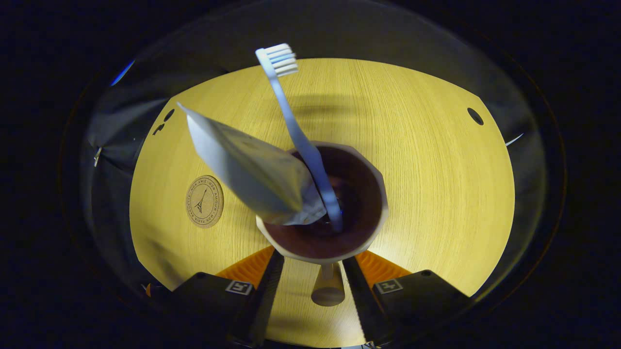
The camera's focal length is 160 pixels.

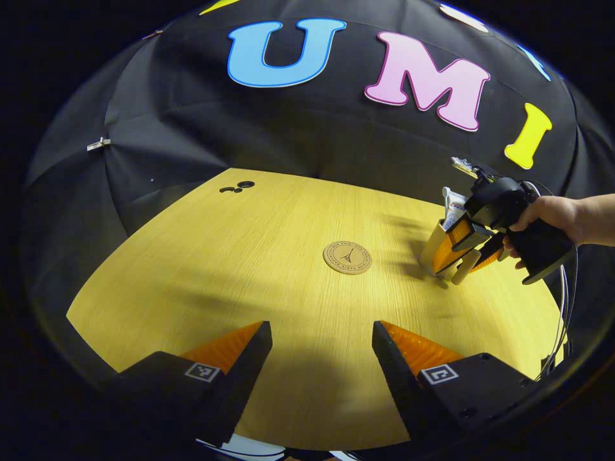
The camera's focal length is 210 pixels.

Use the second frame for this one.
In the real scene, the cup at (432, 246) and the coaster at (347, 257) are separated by 16.9 centimeters, point to point.
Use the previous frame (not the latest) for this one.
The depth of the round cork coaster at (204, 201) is 19.7 centimeters.
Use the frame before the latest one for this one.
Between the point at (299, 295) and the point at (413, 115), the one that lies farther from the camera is the point at (413, 115).
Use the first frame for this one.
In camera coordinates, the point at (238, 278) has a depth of 7.1 centimeters.
